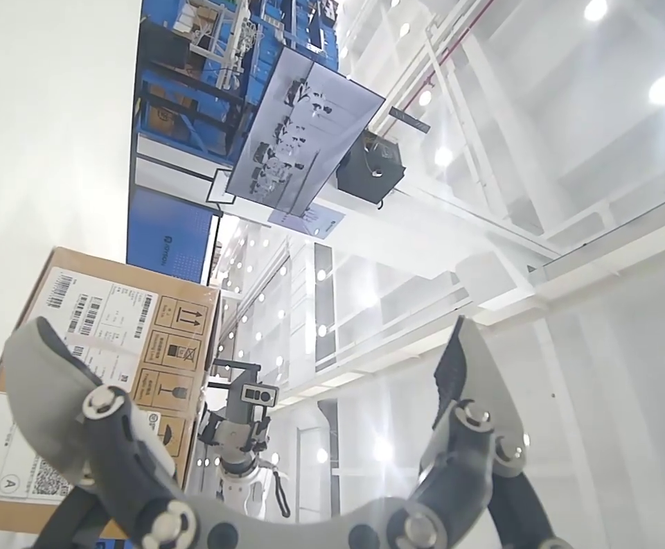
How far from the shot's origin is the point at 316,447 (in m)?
5.10

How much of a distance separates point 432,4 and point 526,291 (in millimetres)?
4334

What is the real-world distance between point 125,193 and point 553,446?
220.33 inches

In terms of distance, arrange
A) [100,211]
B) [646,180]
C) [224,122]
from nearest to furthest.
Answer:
[100,211] → [224,122] → [646,180]

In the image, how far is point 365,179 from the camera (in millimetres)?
3913

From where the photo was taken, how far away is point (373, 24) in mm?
5801

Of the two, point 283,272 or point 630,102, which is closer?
point 630,102

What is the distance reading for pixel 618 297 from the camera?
444.6 centimetres

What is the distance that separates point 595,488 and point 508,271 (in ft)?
9.89

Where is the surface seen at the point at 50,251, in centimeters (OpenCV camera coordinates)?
(-25.0, -2.2, 26.6)

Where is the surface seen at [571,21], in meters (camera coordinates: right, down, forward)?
(2.964, -3.133, 4.383)

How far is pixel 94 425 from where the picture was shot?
65 millimetres

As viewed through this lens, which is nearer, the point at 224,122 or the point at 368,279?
the point at 224,122

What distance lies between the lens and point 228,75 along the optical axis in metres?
2.72

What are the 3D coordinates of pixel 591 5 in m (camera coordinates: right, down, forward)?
(3.149, -3.255, 4.237)

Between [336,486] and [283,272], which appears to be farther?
[283,272]

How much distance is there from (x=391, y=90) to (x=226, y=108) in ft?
11.76

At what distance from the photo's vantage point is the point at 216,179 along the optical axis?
126.17 inches

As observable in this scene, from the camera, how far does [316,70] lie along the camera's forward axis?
2.25m

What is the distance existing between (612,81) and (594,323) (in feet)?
9.55

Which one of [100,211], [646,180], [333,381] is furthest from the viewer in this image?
[333,381]

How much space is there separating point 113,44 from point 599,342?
5663 millimetres

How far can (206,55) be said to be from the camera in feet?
8.60
